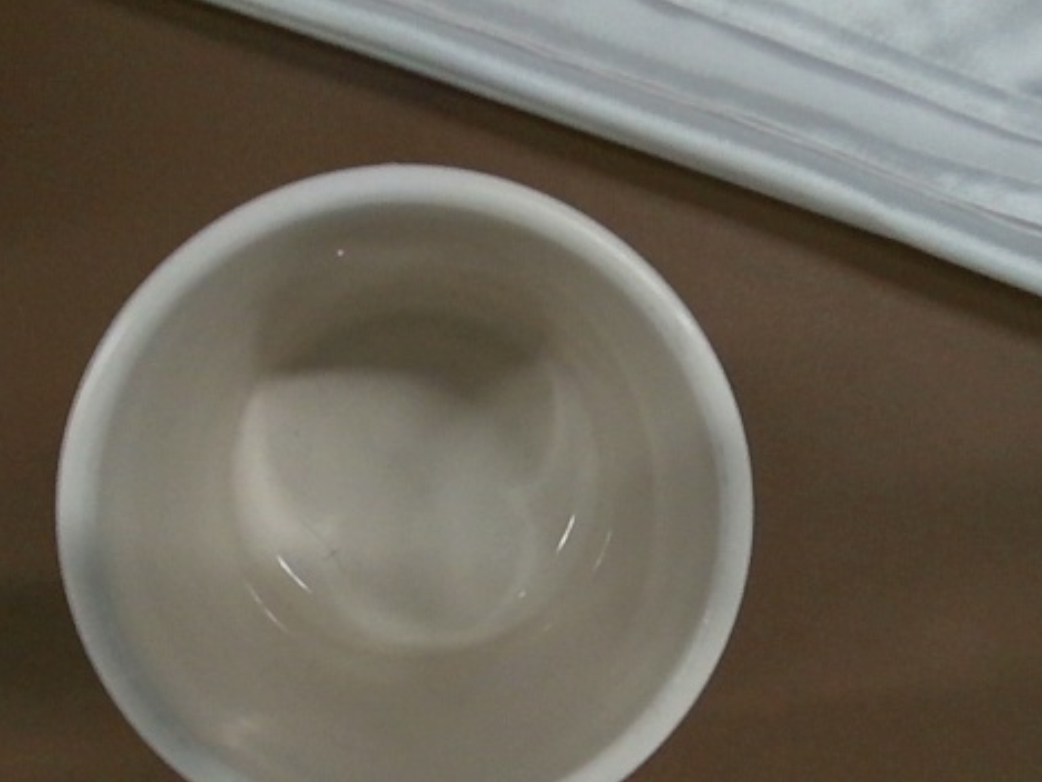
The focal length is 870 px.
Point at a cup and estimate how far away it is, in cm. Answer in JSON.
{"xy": [408, 473], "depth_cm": 20.2}
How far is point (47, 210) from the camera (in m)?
0.228
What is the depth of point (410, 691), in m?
0.177
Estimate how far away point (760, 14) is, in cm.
21.4
